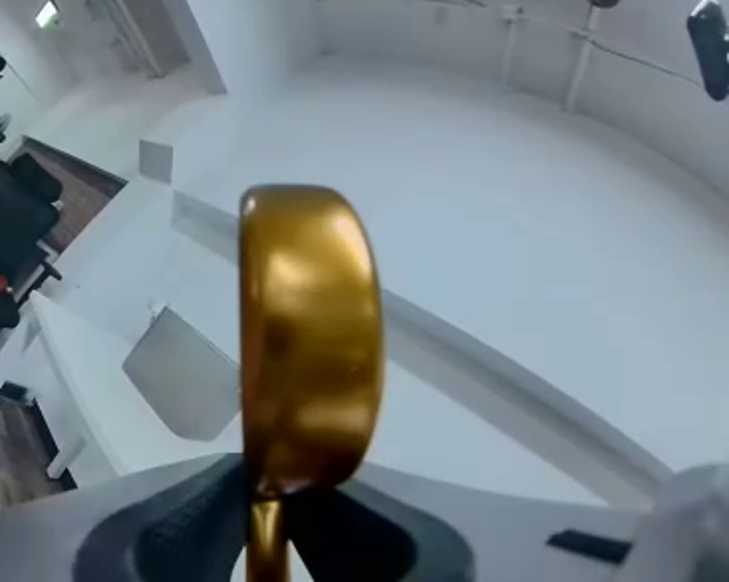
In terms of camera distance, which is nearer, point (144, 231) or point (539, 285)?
point (539, 285)

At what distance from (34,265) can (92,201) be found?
3.285 ft

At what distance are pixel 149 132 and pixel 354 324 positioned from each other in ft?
6.852

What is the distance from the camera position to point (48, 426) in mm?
852

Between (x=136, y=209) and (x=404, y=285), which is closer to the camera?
(x=404, y=285)

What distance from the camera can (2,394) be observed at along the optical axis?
28.56 inches

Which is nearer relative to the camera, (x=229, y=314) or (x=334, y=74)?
(x=229, y=314)

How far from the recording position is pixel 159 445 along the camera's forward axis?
1.621 ft

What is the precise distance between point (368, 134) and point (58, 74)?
7.114m

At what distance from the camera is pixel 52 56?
286.6 centimetres

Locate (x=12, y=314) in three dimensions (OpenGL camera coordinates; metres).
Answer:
(-1.574, -0.104, -0.751)

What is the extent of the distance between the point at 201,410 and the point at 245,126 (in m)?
1.673

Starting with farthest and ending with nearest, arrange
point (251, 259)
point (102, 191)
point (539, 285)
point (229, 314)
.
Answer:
point (102, 191)
point (229, 314)
point (539, 285)
point (251, 259)

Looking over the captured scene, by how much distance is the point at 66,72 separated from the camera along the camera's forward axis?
10.774 feet

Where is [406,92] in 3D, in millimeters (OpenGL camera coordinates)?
(302, 1143, -1642)

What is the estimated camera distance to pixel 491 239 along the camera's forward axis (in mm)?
1110

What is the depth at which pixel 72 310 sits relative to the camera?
1022 millimetres

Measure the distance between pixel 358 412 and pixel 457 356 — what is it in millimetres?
1055

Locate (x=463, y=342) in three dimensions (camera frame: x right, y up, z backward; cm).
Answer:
(32.3, -16.2, -99.7)

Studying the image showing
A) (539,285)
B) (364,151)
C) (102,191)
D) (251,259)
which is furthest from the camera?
(102,191)

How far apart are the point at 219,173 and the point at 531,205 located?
144.8 centimetres

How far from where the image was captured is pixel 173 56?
254.5 centimetres

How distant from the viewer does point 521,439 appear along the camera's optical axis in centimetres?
92.4
